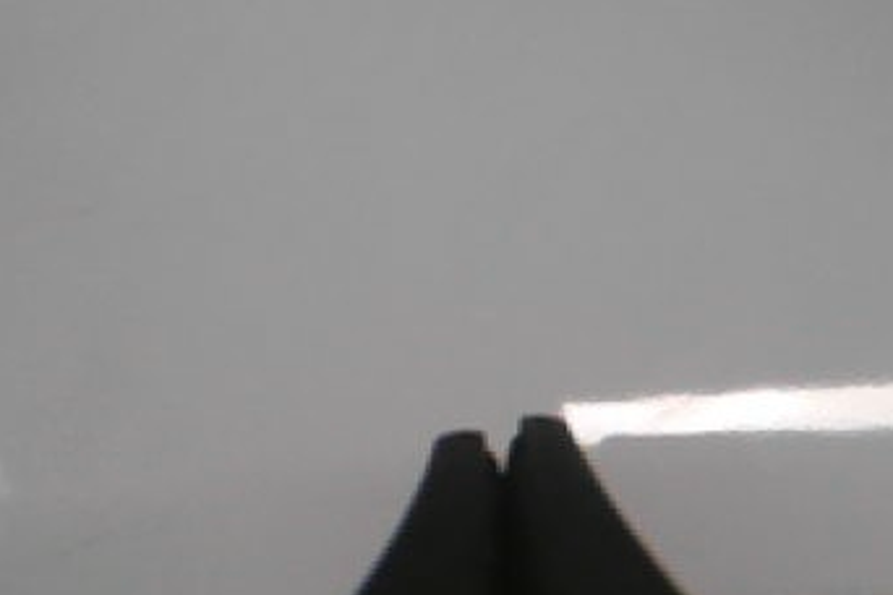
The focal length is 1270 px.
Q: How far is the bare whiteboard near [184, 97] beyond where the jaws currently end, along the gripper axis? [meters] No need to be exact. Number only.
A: 0.18
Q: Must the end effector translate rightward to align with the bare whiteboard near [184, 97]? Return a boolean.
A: false
